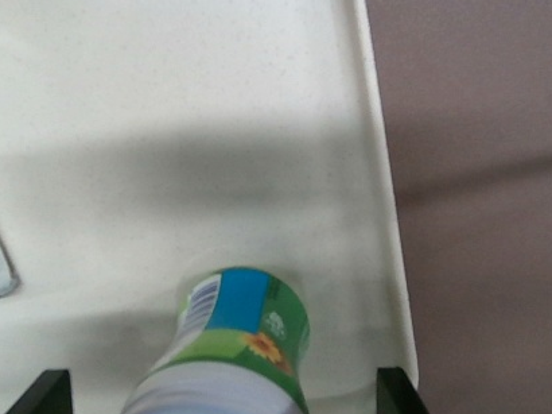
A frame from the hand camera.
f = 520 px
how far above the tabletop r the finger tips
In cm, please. about 5.1 cm
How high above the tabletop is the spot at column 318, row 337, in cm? about 0.0 cm
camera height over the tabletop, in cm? about 18.3 cm
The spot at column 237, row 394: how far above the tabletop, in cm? about 7.7 cm
